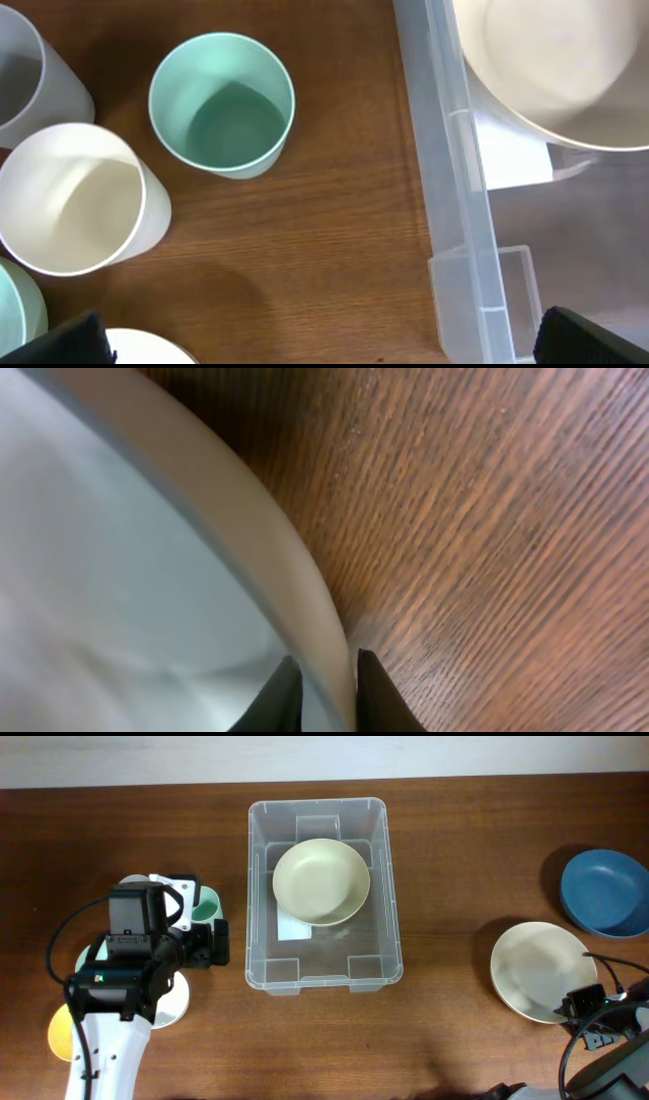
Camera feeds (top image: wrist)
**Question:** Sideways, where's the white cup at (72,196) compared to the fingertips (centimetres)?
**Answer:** left by 16.2 centimetres

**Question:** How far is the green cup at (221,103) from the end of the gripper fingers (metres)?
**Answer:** roughly 0.242 metres

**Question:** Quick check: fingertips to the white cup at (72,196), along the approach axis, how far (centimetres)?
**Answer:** roughly 17.6 centimetres

